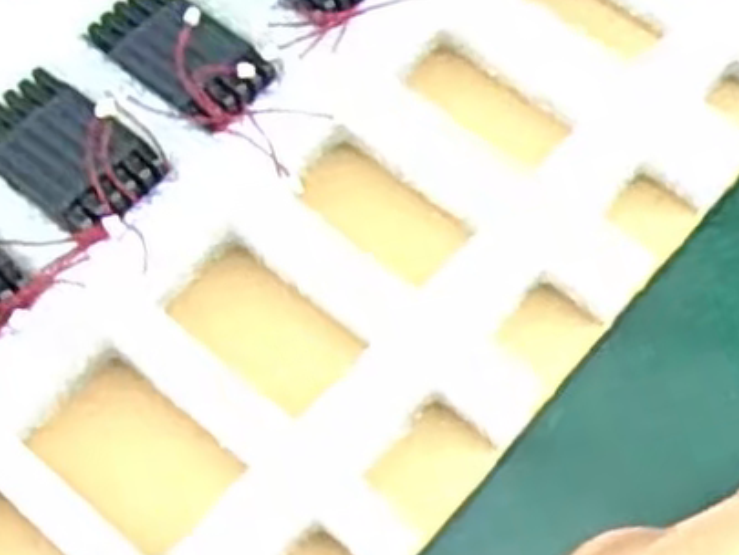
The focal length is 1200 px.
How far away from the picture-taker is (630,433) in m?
0.24

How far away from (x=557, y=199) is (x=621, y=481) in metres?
0.06

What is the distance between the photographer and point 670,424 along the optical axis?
244 millimetres

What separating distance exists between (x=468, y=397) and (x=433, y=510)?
2.4 centimetres

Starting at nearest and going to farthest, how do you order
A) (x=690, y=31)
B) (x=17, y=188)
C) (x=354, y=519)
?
(x=354, y=519) → (x=17, y=188) → (x=690, y=31)

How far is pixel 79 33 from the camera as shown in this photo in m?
0.26

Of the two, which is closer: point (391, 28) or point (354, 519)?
point (354, 519)

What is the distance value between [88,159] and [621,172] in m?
0.11

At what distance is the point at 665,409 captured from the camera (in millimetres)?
246

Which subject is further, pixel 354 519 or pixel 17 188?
pixel 17 188

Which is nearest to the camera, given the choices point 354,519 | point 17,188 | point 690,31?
point 354,519

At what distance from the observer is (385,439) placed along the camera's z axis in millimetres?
227

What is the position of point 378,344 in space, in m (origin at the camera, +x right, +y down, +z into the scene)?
(0.002, 0.013, 0.234)

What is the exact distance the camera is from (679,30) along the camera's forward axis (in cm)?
26.8

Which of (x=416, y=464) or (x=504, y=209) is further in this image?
(x=504, y=209)

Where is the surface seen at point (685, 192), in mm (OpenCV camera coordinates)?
(69, -18, 260)

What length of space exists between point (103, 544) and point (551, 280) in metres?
0.10

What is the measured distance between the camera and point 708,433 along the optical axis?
24.4cm

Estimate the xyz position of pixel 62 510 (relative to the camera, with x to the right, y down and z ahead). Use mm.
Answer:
(-56, 42, 217)

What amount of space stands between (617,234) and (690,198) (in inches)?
0.76

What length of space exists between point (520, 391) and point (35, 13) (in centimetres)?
13.2

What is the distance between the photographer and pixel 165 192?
239mm

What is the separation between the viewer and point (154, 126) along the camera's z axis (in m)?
0.25
